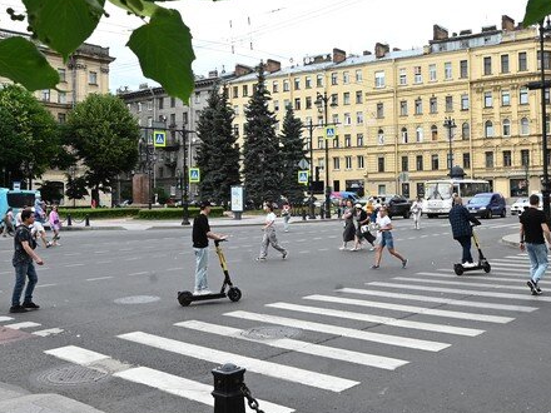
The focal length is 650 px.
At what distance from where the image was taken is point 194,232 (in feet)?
42.9

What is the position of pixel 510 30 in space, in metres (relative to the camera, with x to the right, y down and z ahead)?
(26.53, -20.20, 76.04)

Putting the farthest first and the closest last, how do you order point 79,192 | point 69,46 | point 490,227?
point 79,192
point 490,227
point 69,46

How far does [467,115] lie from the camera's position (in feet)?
268

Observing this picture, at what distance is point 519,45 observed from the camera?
255ft

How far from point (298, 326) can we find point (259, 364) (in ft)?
7.86

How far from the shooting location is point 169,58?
3.98 feet

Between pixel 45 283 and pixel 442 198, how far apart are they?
42.4 meters

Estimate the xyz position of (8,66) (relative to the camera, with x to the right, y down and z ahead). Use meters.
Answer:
(-0.61, -0.32, 1.42)

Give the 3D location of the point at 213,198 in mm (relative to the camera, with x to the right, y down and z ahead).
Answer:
(-6262, -869, 64069)

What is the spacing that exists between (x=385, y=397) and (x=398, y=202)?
46860 mm

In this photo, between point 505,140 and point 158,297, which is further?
point 505,140

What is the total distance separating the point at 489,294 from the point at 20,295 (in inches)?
360

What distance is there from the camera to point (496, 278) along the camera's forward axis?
53.4 feet

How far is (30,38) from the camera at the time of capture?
140cm

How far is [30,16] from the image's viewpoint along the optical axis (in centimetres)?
124

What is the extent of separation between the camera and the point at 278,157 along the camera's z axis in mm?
62898

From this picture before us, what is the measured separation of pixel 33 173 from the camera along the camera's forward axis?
58.0 m

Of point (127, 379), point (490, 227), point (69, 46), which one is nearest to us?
point (69, 46)

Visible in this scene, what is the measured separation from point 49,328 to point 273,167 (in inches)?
2084

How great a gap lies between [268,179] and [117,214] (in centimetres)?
1648

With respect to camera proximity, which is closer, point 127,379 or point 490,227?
point 127,379

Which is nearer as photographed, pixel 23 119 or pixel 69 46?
pixel 69 46
